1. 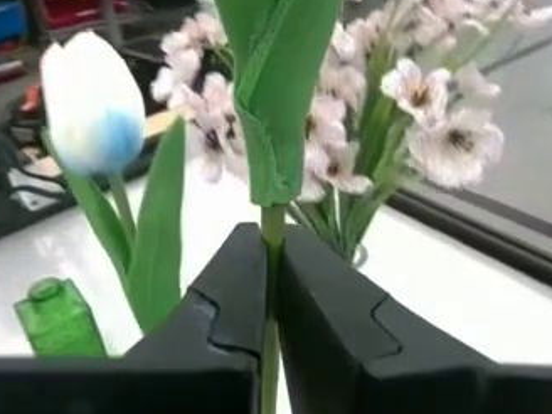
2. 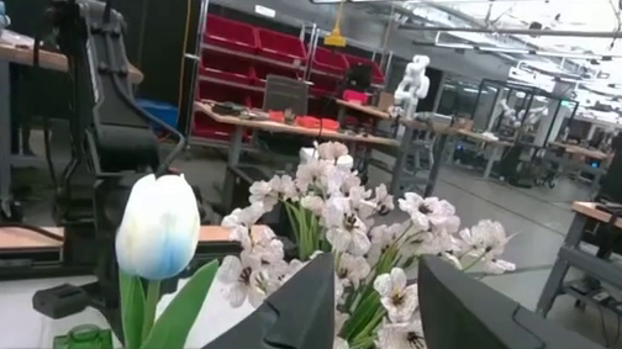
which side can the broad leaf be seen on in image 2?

left

